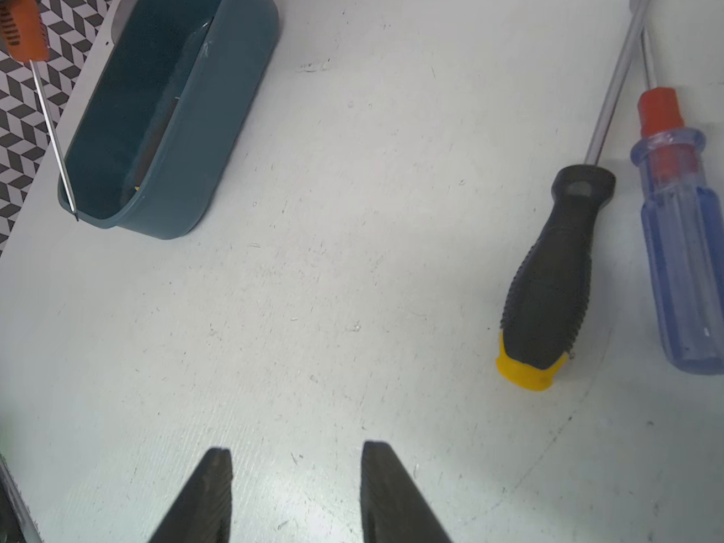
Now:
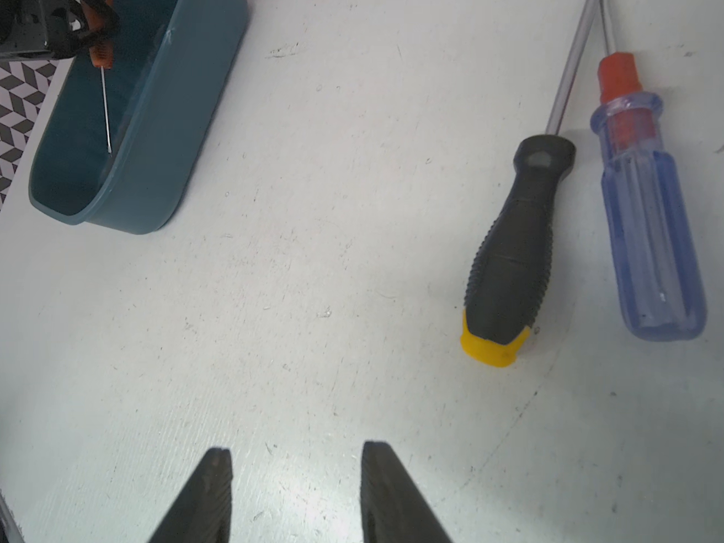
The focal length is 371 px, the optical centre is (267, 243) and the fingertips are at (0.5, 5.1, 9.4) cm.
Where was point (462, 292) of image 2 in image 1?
[498, 315]
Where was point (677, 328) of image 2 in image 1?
[721, 362]
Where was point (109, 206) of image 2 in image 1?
[140, 211]
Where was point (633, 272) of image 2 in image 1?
[676, 305]
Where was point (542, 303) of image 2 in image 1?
[580, 330]
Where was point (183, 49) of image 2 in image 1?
[218, 62]
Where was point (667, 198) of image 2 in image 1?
[711, 234]
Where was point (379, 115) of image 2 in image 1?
[412, 134]
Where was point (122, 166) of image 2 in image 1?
[157, 172]
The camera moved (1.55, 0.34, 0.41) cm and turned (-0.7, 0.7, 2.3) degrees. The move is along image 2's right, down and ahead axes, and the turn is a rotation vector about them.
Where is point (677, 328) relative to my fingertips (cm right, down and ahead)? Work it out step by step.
Same point in image 1: (721, 362)
Lens distortion: small
Without the rotation = (721, 362) rotated by (0.7, -0.7, -2.3) degrees = (713, 337)
Disparity in x = 713 - 677 = 36 px
Pixels from centre = 713 - 267 = 446 px
Depth = (focal length · move right - pixels from centre · move ahead) / disparity = (371 · 1.55 - 446 · 0.41) / 36 = (575.05 - 182.86) / 36 = 392.19 / 36 = 10.9 cm
Right of the camera ≈ 12.1 cm
Down from the camera ≈ 2.3 cm
Offset = (right, down, depth) - fingertips = (12.1, 2.3, 10.9) - (0.5, 5.1, 9.4) = (11.6, -2.8, 1.5) cm
Between the fingers? no
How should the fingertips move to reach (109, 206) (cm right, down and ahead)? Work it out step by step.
Same point in image 1: (140, 211)
Lens distortion: small
Without the rotation = (140, 211) rotated by (0.7, -0.7, -2.3) degrees = (133, 212)
Disparity in x = 133 - 109 = 24 px
Pixels from centre = 133 - 267 = -134 px
Depth = (focal length · move right - pixels from centre · move ahead) / disparity = (371 · 1.55 - (-134) · 0.41) / 24 = (575.05 - (-54.94)) / 24 = 629.99 / 24 = 26.2 cm
Right of the camera ≈ -11.2 cm
Down from the camera ≈ -2.4 cm
Offset = (right, down, depth) - fingertips = (-11.2, -2.4, 26.2) - (0.5, 5.1, 9.4) = (-11.7, -7.5, 16.8) cm
Between the fingers? no
